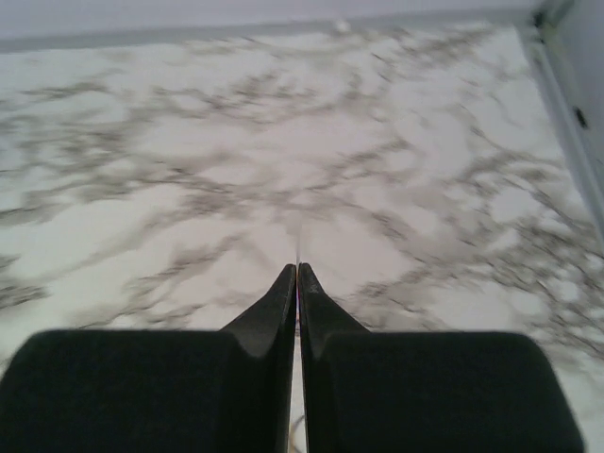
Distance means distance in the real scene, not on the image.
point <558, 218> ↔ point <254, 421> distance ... 0.436 m.
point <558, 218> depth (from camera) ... 0.385 m.
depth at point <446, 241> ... 0.377 m.
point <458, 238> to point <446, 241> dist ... 0.013 m.
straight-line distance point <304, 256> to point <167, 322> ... 0.145 m.
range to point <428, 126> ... 0.426 m.
